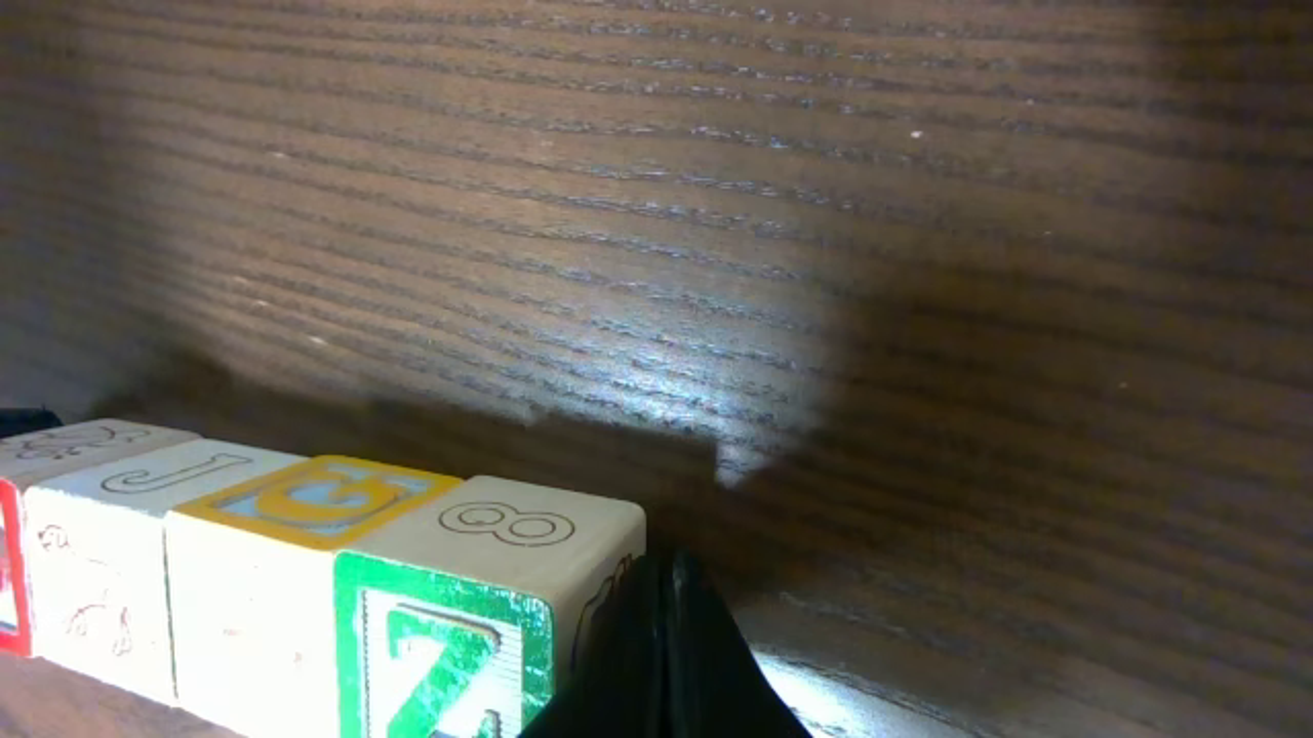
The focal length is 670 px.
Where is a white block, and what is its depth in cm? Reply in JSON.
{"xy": [97, 509], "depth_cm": 9.6}
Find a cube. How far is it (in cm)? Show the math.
Location: (476, 583)
Endpoints: (337, 606), (598, 606)
Apparent size = 598 - 337 = 261 px
Actual size ≈ 3.3 cm
Distance = focal length × actual size / apparent size = 670 × 3.3 / 261 = 8.5 cm
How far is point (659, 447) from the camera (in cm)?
9.6
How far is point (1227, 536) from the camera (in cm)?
7.4
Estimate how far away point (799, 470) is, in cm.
9.0
